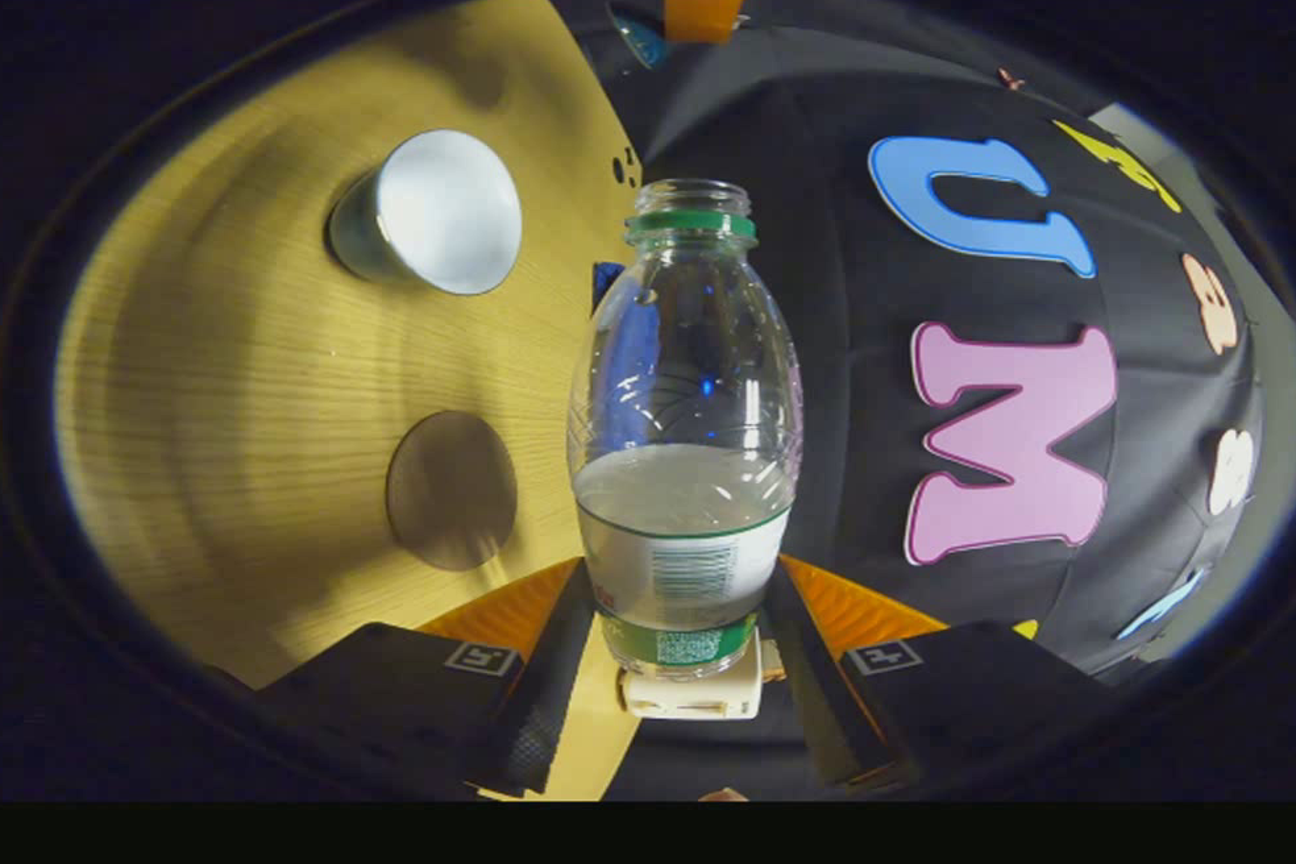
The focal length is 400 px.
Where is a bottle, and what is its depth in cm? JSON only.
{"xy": [685, 381], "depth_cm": 9.0}
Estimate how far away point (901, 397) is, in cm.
41.8
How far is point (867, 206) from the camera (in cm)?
41.1
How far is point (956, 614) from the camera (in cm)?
38.3
